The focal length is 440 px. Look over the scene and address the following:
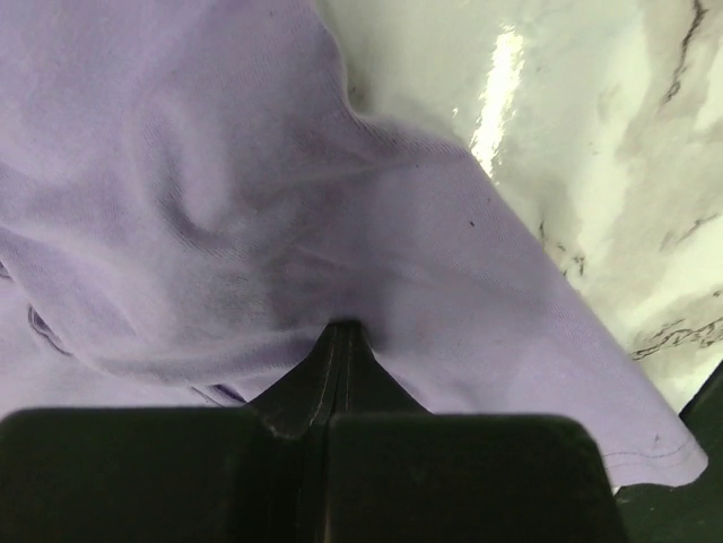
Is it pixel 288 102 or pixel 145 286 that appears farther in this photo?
pixel 145 286

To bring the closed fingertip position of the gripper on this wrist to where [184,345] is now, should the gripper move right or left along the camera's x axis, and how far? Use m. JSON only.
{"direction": "left", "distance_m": 0.059}

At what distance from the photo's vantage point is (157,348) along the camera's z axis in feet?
0.529

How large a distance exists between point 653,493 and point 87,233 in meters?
0.256

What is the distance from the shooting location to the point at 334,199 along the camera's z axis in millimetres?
124

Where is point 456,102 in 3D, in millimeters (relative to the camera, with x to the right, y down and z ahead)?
(23, -43, 108)

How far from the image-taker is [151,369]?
0.169 metres

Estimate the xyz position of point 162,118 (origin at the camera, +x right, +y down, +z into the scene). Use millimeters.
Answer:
(-52, -41, 112)

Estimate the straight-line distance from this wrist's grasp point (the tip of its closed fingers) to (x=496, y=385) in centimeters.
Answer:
5.9

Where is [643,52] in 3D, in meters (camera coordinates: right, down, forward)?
(0.064, -0.051, 0.100)

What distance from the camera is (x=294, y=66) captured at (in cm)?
10.2

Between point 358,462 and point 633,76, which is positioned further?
point 633,76

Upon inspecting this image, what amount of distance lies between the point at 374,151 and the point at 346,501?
9.6 centimetres

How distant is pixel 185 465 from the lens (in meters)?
0.031

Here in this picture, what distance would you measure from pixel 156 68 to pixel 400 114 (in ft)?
0.198

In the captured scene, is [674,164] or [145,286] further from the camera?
[145,286]

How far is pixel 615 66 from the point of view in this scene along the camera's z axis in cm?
10.2

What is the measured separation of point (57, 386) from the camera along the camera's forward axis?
0.615 ft

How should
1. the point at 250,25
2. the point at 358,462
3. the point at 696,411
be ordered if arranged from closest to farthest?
the point at 358,462, the point at 250,25, the point at 696,411

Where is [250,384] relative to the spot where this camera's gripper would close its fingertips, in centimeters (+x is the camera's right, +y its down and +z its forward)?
(-3.8, 2.3, 2.2)

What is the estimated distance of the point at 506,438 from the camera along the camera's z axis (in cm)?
3.2

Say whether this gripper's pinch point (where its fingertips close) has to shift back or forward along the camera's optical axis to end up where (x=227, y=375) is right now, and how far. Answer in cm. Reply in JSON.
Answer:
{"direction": "forward", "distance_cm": 1.9}

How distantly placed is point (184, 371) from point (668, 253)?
0.170m

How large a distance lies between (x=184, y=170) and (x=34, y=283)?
0.079 m

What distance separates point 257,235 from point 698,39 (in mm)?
118

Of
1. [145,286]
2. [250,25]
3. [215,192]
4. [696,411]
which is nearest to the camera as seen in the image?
[250,25]

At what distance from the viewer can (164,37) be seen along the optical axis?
10.2cm
